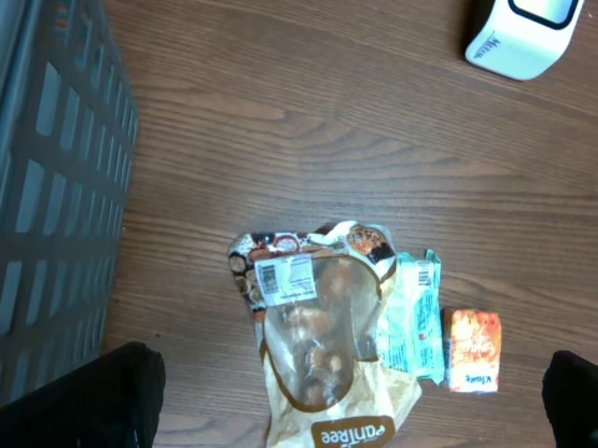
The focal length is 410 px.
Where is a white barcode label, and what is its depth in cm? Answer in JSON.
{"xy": [283, 274], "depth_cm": 34.1}
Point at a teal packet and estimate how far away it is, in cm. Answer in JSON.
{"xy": [408, 329], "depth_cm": 37.4}
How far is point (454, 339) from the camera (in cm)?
38.2
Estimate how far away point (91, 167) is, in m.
0.21
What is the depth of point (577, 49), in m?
0.48
